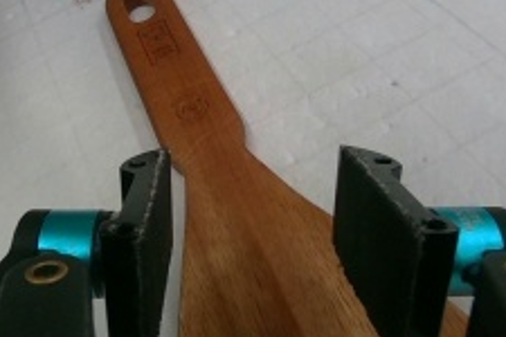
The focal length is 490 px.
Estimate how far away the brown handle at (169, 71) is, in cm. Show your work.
Physical size ≈ 2.4 cm
Opposite edges: (138, 88), (202, 55)
Size in pixels = √((202 - 138)² + (88 - 55)²) = 72 px
Depth = focal length × physical size / size in pixels = 490 × 2.4 / 72 = 16.3 cm
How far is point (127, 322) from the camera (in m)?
0.068
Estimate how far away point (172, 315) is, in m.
0.121
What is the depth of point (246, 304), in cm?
10.5
